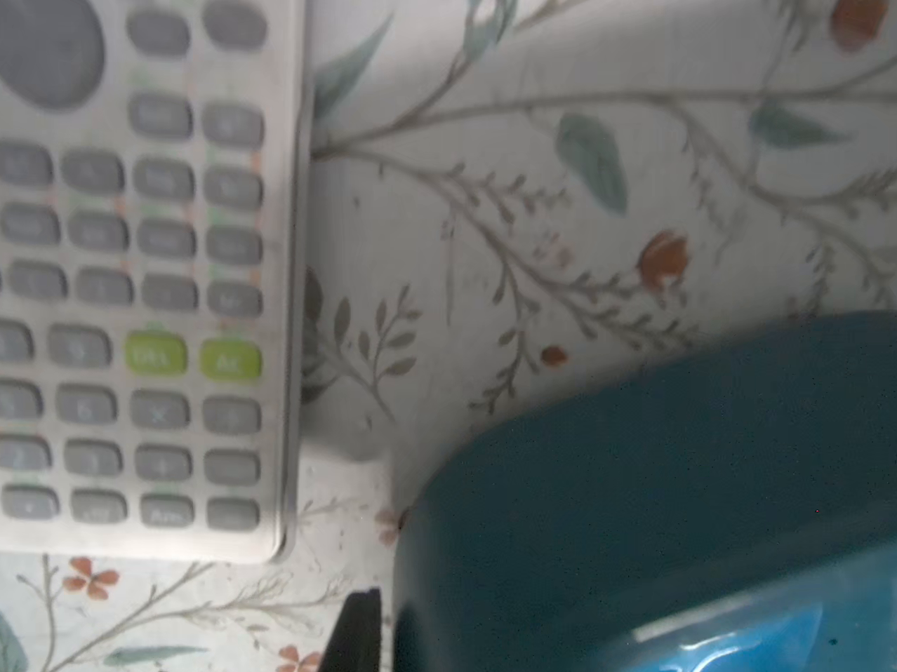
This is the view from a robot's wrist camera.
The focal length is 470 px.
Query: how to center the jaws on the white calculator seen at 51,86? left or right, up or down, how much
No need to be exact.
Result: Left by 54 millimeters, up by 89 millimeters
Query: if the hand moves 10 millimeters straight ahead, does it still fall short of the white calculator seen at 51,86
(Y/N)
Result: Y
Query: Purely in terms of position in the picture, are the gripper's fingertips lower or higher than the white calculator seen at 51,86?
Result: Lower
